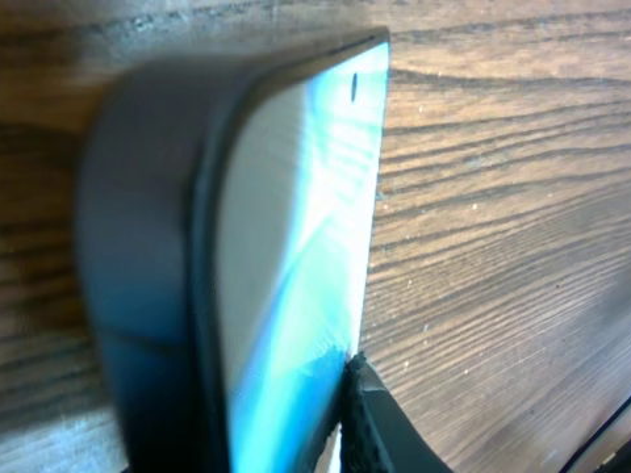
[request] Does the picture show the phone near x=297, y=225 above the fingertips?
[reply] yes
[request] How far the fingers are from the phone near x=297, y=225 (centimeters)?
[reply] ~4.2cm
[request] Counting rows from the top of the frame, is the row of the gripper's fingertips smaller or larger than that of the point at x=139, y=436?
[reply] smaller
